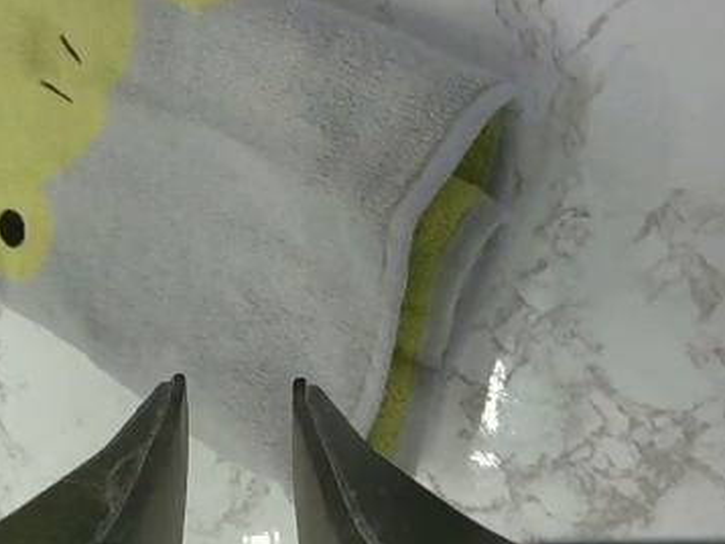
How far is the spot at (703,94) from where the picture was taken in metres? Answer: 0.178 meters
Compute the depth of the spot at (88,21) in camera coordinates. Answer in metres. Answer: 0.231 meters
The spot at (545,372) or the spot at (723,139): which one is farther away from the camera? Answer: the spot at (545,372)
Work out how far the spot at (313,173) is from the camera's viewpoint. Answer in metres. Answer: 0.201 meters
